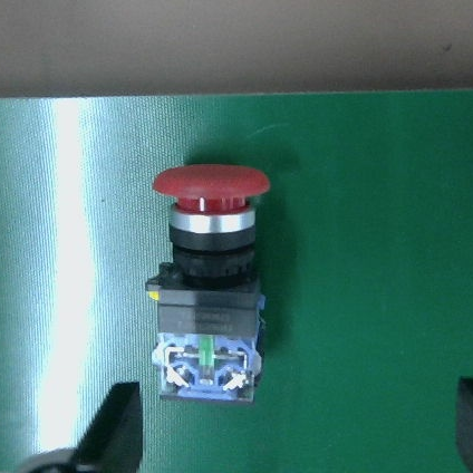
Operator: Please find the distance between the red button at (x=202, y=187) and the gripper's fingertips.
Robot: 7.1 cm.
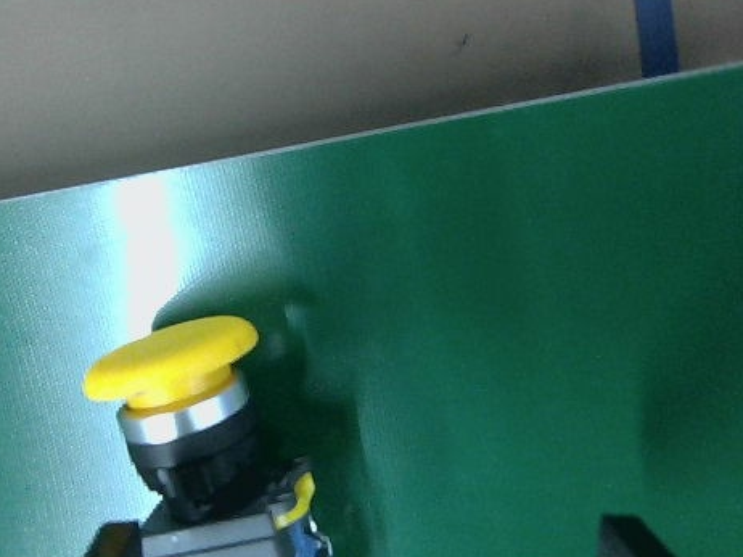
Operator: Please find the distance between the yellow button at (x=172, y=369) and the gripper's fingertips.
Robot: 5.4 cm.
